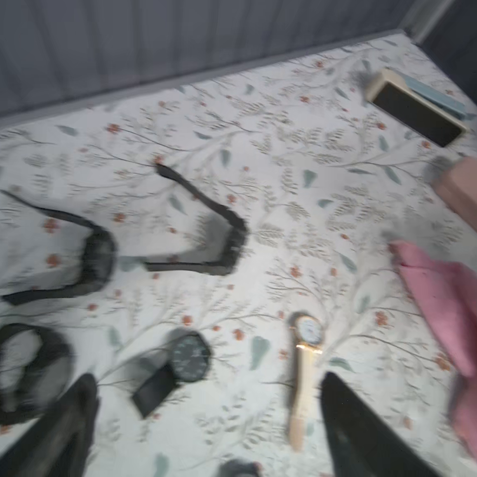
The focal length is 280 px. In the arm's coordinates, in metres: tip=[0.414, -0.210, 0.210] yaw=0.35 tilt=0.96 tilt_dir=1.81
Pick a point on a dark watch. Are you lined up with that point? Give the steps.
Dark watch: pixel (185, 367)
Going straight down, the gripper lands at: (177, 385)
Gap right in the image ≈ 0.007 m
Gap up in the image ≈ 0.013 m
Image right, in the arm's axes = (cos(yaw), sin(yaw)) = (cos(0.35), sin(0.35)) = (0.939, 0.343)
Image up, in the arm's axes = (-sin(yaw), cos(yaw)) = (-0.343, 0.939)
Move = gap right × image right + gap up × image up = 0.007 × (0.939, 0.343) + 0.013 × (-0.343, 0.939) = (0.002, 0.015) m
Target = tip + move = (0.414, -0.210) + (0.002, 0.015) = (0.416, -0.195) m
Length of the move = √(0.002² + 0.015²) = 0.015 m
Lined up (within 0.02 m)? 0.015 < 0.02, so yes
